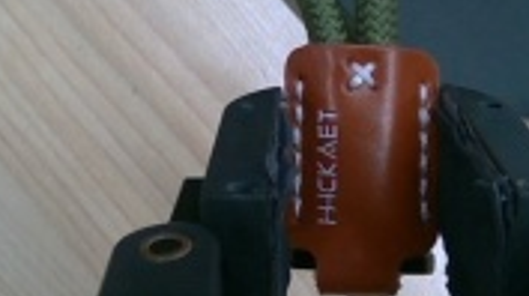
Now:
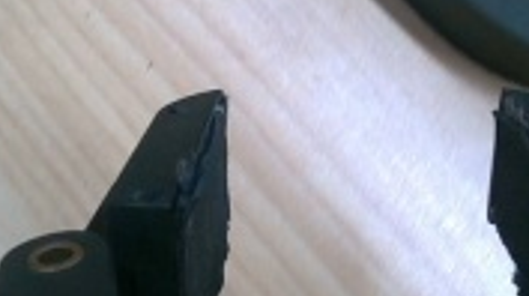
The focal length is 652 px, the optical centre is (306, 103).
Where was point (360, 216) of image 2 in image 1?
hidden
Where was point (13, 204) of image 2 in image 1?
[26, 206]
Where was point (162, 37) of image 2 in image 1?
[144, 67]
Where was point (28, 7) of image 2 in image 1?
[29, 40]
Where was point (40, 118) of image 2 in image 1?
[44, 135]
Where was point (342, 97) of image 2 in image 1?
hidden
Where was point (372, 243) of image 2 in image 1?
hidden
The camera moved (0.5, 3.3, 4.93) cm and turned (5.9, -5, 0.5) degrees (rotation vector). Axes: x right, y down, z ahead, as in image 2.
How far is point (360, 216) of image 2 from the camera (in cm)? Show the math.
In image 1: hidden, so can't triangulate
Estimated depth ≈ 18.8 cm
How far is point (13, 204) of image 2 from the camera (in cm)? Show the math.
In image 1: (26, 206)
Lens distortion: small
With the camera's turn undone = (26, 206) rotated by (-5.9, 5, -0.5) degrees = (87, 274)
Disparity in x = 87 - 13 = 74 px
Pixels from centre = 87 - 306 = -219 px
Depth = (focal length × move right - pixels from centre × move ahead) / disparity = (652 × 0.5 - (-219) × 4.93) / 74 = (326 - (-1079.67)) / 74 = 1405.67 / 74 = 19.0 cm
